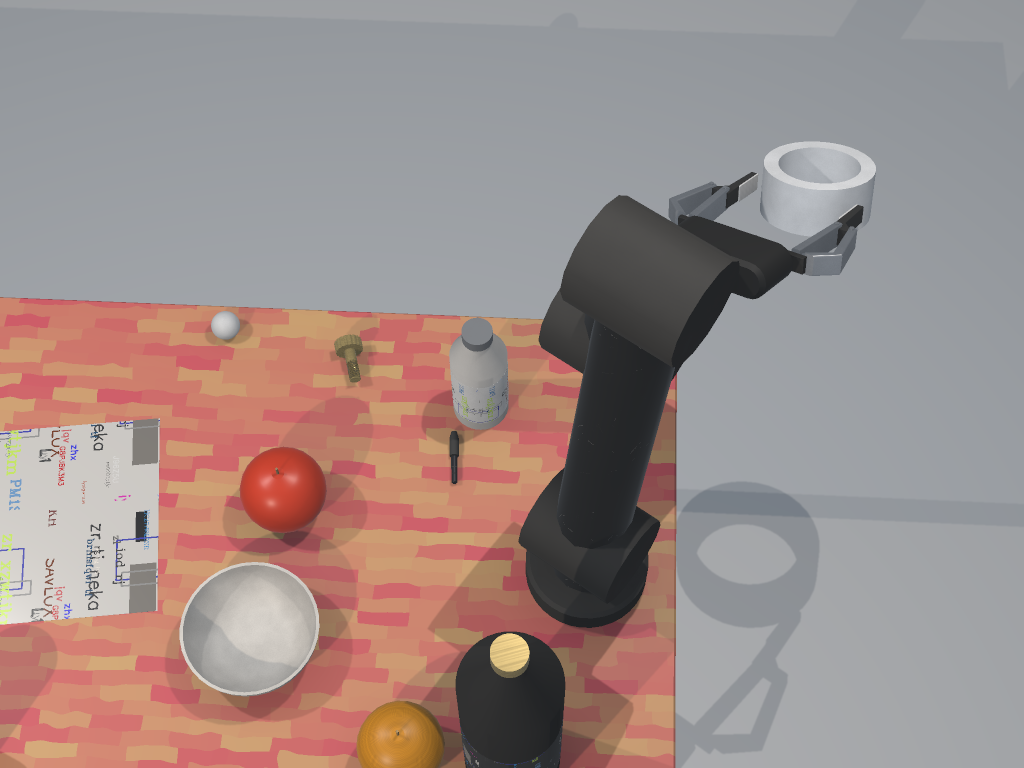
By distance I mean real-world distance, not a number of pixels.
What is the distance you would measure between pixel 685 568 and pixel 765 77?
0.870m

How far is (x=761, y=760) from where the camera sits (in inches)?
82.52

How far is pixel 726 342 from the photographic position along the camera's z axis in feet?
7.835

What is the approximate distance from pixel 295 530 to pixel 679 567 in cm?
79.7

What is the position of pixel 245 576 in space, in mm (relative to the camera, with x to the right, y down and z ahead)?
(-257, 186, 1550)

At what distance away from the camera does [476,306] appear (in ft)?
7.941

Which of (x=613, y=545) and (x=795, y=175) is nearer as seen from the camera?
(x=613, y=545)

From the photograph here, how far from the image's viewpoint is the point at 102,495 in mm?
1617

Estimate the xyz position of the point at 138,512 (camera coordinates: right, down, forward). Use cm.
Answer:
(-37.4, 12.9, 160.8)

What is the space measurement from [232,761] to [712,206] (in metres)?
0.677

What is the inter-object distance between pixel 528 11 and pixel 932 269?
79.7 centimetres

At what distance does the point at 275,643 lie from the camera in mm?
1539

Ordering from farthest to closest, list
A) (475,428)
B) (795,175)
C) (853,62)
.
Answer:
(853,62) → (475,428) → (795,175)

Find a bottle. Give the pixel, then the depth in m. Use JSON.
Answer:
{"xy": [511, 703], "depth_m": 1.242}

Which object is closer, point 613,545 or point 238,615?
point 613,545

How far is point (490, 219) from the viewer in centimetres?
249.3

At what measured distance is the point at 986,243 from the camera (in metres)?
2.466

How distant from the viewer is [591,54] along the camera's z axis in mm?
2644

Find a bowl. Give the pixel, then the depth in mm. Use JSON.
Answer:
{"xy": [249, 629], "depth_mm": 1546}
